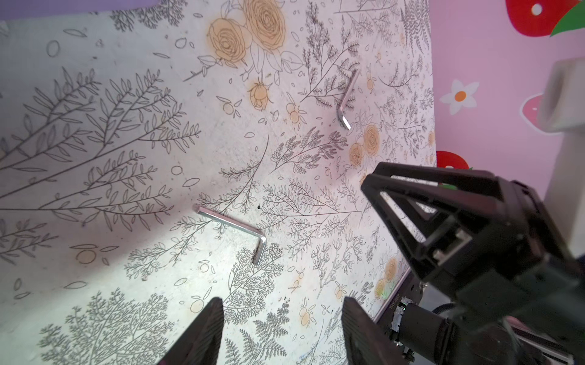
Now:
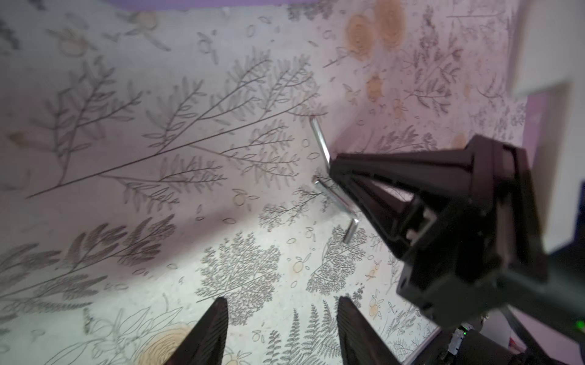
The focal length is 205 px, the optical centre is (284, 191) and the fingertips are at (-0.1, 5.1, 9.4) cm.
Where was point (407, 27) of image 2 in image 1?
[290, 27]
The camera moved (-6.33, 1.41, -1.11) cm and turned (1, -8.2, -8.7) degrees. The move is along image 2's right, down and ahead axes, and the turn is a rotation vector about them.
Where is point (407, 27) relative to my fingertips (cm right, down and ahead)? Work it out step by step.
Match in image 1: (290, 27)
Lens distortion: small
With the camera's turn undone = (290, 27) rotated by (-1, 8.2, 8.7) degrees = (344, 34)
Parallax in x = 344 − 407 = -63 px
Pixels from centre = 344 − 284 = 60 px
Depth = (focal length × move right − pixels from centre × move ahead) ÷ parallax = (205 × (-6.33) − 60 × (-1.11)) ÷ (-63) = (-1297.65 − (-66.6)) ÷ (-63) = -1231.05 ÷ (-63) = 19.5 cm
Right of the camera ≈ 11.8 cm
Down from the camera ≈ -14.6 cm
From the fingertips = (right, down, depth) − fingertips = (11.8, -14.6, 19.5) − (-0.1, 5.1, 9.4) = (11.9, -19.7, 10.1) cm
Between the fingers? no
